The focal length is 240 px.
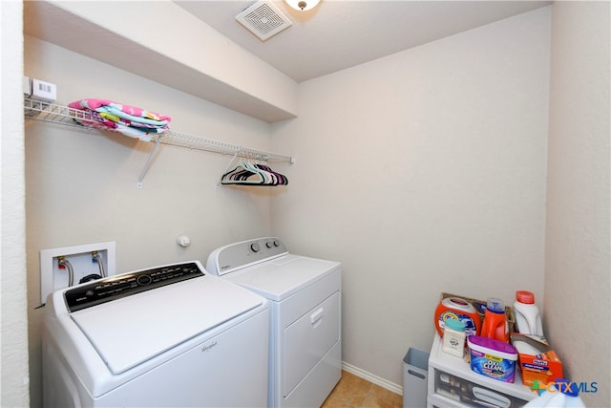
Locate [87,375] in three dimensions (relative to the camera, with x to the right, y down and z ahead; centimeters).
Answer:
(-64, 50, 69)

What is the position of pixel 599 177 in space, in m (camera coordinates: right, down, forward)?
(0.97, -0.09, 0.78)

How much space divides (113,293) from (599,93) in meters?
2.10

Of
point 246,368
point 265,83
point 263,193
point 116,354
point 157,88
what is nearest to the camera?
point 116,354

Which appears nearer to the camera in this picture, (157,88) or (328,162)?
(157,88)

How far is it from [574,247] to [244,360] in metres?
1.46

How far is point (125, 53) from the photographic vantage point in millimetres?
1266

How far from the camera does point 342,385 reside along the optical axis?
190 cm

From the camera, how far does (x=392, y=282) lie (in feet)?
5.95

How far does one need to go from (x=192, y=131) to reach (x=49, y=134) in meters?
0.75

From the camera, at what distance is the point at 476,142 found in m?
1.50

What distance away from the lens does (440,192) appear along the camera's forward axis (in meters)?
1.62

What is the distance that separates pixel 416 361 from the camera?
67.7 inches

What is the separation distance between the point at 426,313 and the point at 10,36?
91.4 inches

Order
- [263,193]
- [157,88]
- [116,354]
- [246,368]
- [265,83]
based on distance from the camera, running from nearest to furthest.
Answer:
[116,354]
[246,368]
[157,88]
[265,83]
[263,193]

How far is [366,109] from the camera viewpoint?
1898mm

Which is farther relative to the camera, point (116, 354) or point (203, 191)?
point (203, 191)

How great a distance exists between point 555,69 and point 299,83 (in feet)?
5.79

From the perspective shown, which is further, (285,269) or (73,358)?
(285,269)

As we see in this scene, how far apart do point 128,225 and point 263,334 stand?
3.41ft

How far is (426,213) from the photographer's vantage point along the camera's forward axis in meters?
1.67

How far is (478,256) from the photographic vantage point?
1.51 m

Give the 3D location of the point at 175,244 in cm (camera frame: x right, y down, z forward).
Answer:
(-92, 28, 166)
